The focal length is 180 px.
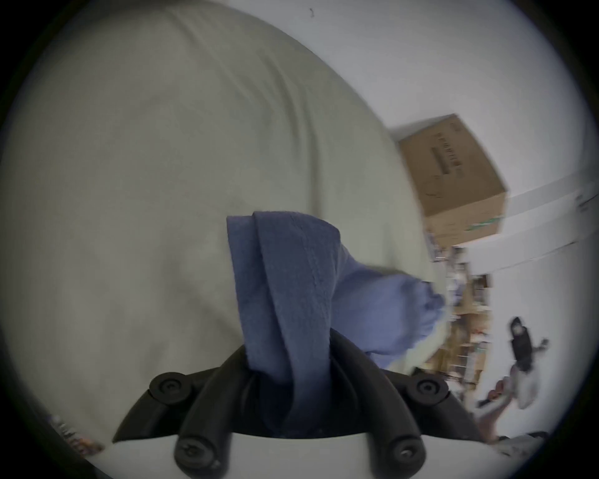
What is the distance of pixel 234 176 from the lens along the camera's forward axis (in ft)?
0.497

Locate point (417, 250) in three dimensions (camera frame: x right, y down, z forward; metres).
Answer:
(0.383, 0.035, 0.493)

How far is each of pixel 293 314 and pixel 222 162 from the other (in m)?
0.148

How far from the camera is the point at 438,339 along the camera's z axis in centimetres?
55.8

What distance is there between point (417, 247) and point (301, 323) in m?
0.583

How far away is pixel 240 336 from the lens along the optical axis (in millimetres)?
123

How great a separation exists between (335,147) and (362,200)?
4.36 inches

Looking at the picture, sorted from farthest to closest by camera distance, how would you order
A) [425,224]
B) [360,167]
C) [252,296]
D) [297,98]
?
[425,224]
[360,167]
[297,98]
[252,296]

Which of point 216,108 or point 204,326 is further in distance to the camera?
point 216,108

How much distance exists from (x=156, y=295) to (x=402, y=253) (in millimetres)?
454

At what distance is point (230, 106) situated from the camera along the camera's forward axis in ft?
0.533

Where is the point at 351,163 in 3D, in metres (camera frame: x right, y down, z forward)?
(0.101, -0.151, 0.318)

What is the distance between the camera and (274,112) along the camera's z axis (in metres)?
0.211

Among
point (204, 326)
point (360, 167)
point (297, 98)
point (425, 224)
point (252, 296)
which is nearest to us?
point (252, 296)

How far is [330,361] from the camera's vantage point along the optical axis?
6.2cm

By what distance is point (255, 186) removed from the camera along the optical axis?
164mm

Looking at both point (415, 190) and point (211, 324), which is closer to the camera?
point (211, 324)

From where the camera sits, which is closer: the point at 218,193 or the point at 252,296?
the point at 252,296

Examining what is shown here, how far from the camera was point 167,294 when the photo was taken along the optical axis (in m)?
0.098

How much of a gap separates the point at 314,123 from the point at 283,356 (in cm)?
33.3

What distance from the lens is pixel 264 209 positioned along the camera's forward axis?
0.164 m

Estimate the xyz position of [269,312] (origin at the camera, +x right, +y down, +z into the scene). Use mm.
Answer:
(-12, 28, 65)

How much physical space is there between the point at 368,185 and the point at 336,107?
0.247m
